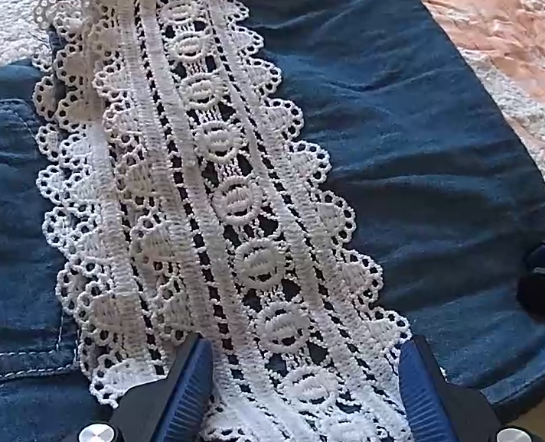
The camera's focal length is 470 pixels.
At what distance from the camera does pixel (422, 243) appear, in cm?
about 14.7 cm
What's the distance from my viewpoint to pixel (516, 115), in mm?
about 220 mm
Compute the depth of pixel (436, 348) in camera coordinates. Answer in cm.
about 13.0 cm
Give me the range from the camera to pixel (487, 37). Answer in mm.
about 273 mm
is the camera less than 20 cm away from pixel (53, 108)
yes
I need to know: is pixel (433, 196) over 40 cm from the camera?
no
